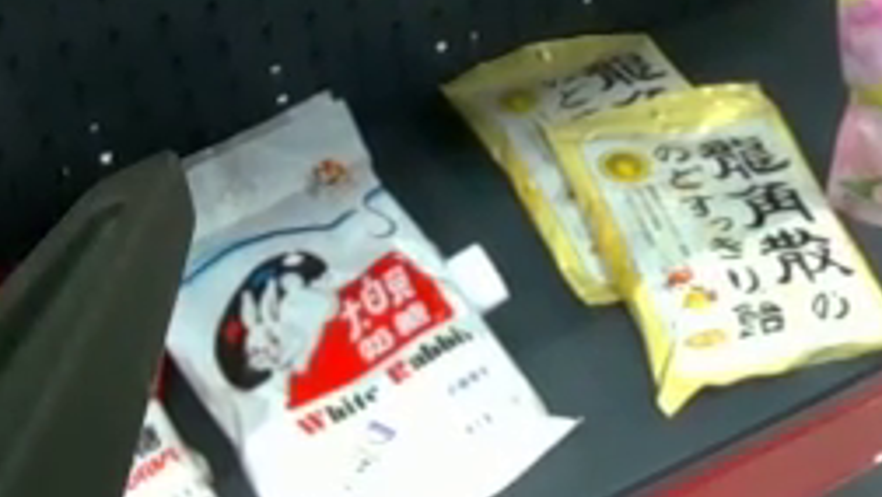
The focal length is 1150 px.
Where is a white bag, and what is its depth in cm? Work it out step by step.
Pixel: (372, 404)
Endpoints: (217, 423), (441, 261)
Apparent span = sqrt((441 - 217)**2 + (423 - 261)**2) = 276 px
True span ~ 12.2 cm
Depth = focal length * true span / apparent span = 1150 * 12.2 / 276 = 50.8 cm
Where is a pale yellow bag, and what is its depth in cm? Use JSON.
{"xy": [722, 243], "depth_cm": 56.3}
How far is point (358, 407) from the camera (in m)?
0.486
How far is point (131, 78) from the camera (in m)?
0.572
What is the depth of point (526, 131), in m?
0.627
